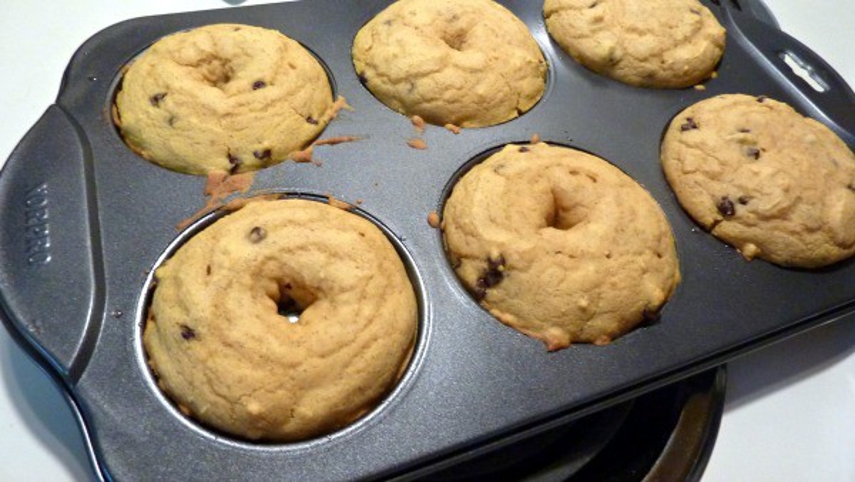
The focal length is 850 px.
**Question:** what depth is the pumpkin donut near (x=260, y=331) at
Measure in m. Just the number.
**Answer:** 0.259

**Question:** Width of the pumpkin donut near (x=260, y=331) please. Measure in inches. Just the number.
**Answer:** 3.3

